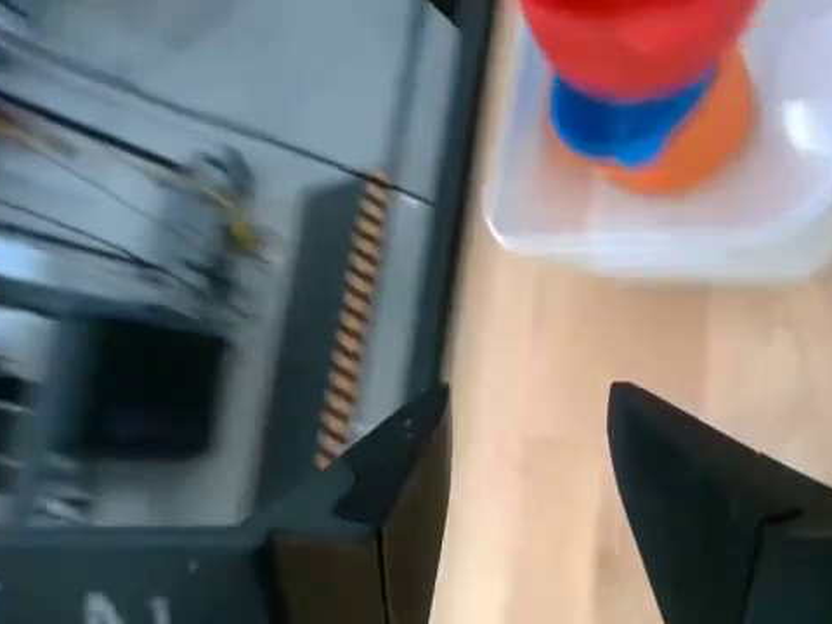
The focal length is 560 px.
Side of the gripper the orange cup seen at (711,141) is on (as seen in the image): right
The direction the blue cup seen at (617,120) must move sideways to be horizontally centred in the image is left.
